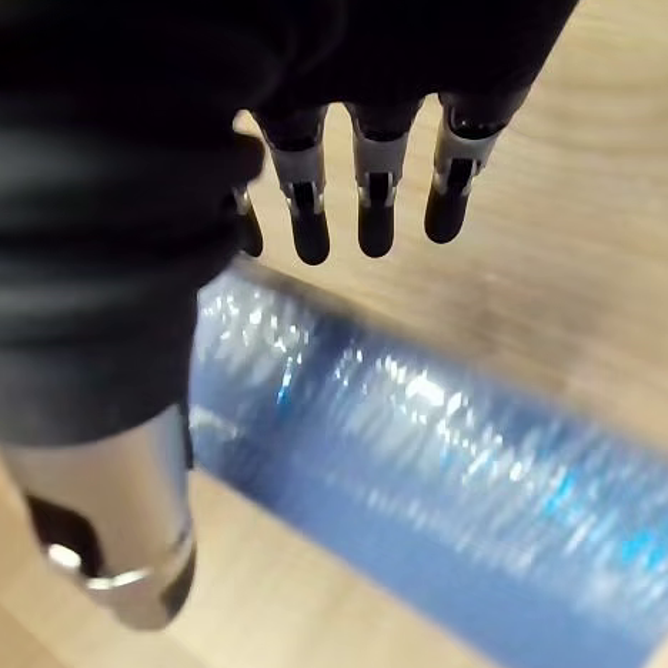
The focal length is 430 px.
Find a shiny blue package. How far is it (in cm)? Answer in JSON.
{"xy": [545, 535], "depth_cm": 12.4}
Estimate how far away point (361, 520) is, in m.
0.101
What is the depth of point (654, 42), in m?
0.158
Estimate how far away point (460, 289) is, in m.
0.239
